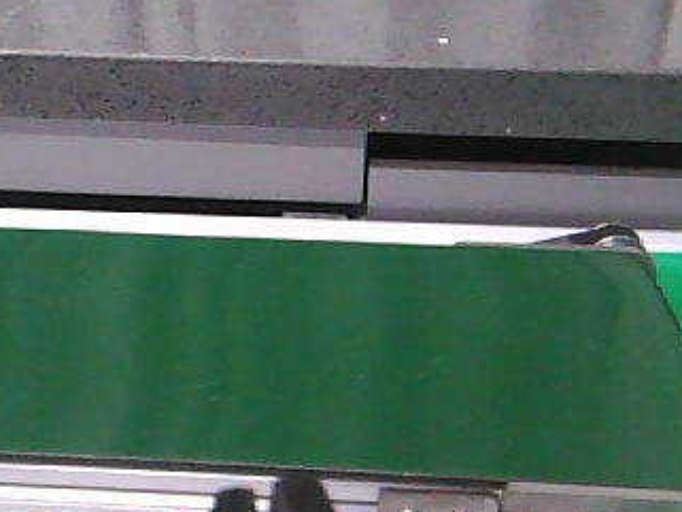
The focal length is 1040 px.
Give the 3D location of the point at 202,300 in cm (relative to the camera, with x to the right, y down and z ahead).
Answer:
(-5.1, 1.6, 37.8)

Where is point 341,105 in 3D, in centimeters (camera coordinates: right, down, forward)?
(0.0, -8.2, 56.9)

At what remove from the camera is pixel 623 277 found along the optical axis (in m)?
0.40

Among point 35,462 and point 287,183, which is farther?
point 287,183

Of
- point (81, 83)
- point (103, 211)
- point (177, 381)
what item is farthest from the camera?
point (103, 211)

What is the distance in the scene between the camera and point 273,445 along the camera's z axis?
0.996 ft

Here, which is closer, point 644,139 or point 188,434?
point 188,434

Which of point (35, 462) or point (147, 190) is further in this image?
point (147, 190)

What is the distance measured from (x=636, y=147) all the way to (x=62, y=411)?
383 mm

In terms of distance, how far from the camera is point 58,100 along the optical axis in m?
0.57

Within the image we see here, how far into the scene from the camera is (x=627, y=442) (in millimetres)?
309

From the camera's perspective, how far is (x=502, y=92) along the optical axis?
56.3cm

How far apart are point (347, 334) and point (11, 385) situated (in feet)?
0.37

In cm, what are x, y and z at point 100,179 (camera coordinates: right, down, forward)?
(-14.1, -4.5, 60.5)

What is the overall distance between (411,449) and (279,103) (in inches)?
12.01

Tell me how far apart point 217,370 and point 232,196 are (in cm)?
28.0

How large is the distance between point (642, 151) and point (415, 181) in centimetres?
12.5

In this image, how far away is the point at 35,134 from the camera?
593 millimetres

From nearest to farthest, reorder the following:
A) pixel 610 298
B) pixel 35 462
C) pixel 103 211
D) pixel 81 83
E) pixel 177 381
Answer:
pixel 35 462
pixel 177 381
pixel 610 298
pixel 81 83
pixel 103 211

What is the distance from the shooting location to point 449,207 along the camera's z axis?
1.988ft

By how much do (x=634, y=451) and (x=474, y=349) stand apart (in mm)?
67

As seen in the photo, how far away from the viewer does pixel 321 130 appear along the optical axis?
1.916 ft

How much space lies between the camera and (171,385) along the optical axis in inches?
12.98
